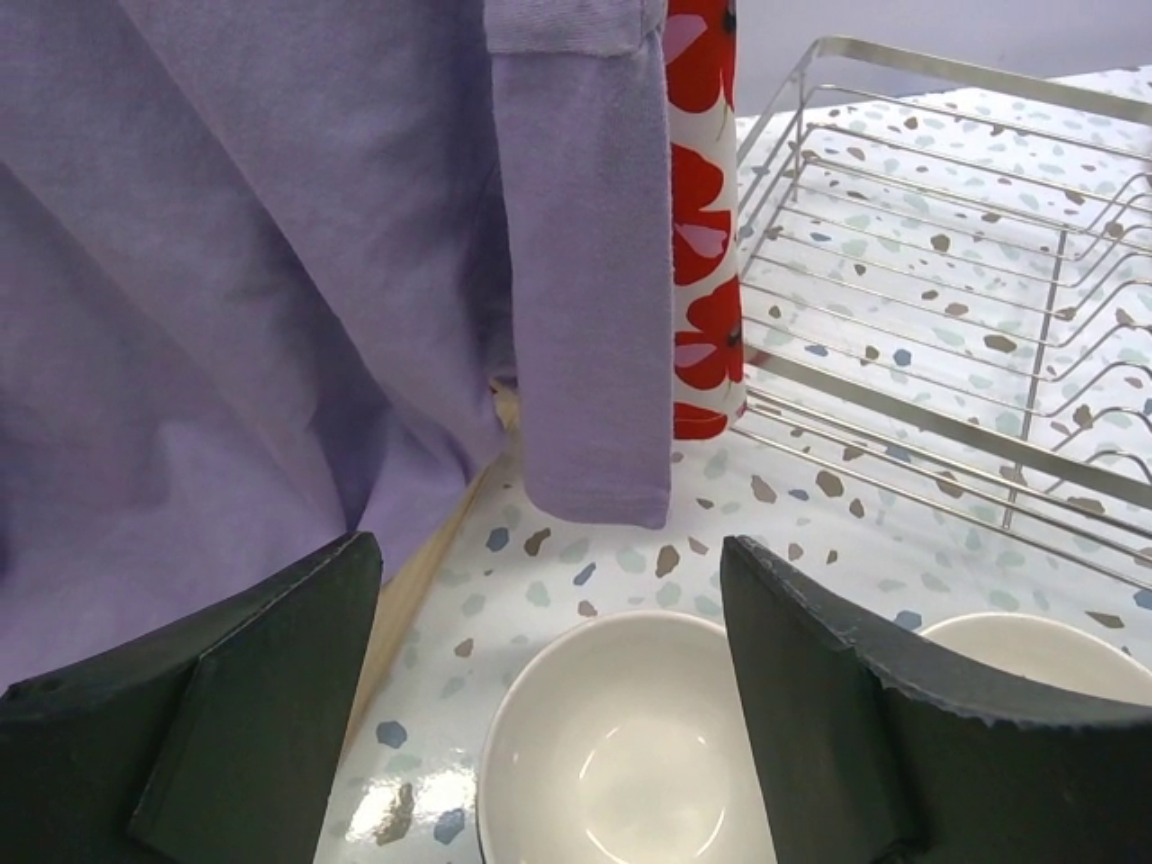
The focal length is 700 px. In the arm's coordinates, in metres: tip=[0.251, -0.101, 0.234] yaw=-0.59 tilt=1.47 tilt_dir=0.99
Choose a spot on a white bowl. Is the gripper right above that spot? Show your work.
White bowl: pixel (618, 755)
Where the gripper would land: (576, 732)
Offset right in the picture ≈ 0.016 m
Offset up in the picture ≈ -0.005 m
Picture right, in the arm's axes = (cos(yaw), sin(yaw)) = (cos(-0.59), sin(-0.59)) = (0.831, -0.556)
Picture up, in the arm's axes = (-sin(yaw), cos(yaw)) = (0.556, 0.831)
Move = offset right × picture right + offset up × picture up = 0.016 × (0.831, -0.556) + (-0.005) × (0.556, 0.831) = (0.011, -0.013) m
Target = tip + move = (0.251, -0.101) + (0.011, -0.013) = (0.262, -0.114) m
Length of the move = √(0.011² + (-0.013)²) = 0.017 m
Lined up (within 0.02 m)? 0.017 < 0.02, so yes
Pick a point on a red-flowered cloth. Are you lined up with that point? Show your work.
Red-flowered cloth: pixel (690, 49)
Where the gripper would land: (576, 732)
Offset right in the picture ≈ 0.040 m
Offset up in the picture ≈ 0.146 m
Picture right, in the arm's axes = (cos(yaw), sin(yaw)) = (cos(-0.59), sin(-0.59)) = (0.831, -0.556)
Picture up, in the arm's axes = (-sin(yaw), cos(yaw)) = (0.556, 0.831)
Move = offset right × picture right + offset up × picture up = 0.040 × (0.831, -0.556) + 0.146 × (0.556, 0.831) = (0.114, 0.099) m
Target = tip + move = (0.251, -0.101) + (0.114, 0.099) = (0.365, -0.002) m
Length of the move = √(0.114² + 0.099²) = 0.151 m
Lined up (within 0.02 m)? 0.151 ≥ 0.02, so no
